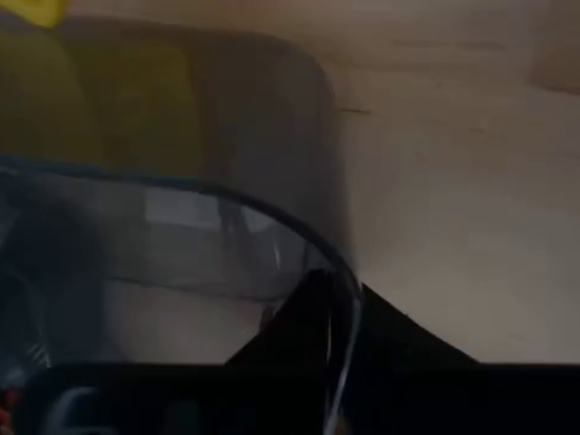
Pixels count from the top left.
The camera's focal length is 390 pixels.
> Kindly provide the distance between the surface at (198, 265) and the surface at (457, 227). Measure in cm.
I'd say 11 centimeters.
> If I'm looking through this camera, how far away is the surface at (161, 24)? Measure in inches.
About 5 inches.
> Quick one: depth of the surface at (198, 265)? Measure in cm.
Estimated at 17 centimeters.
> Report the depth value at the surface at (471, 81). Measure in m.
It's 0.10 meters away.
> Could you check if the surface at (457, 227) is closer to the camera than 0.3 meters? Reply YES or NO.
YES
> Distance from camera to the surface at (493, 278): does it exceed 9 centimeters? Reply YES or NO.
YES
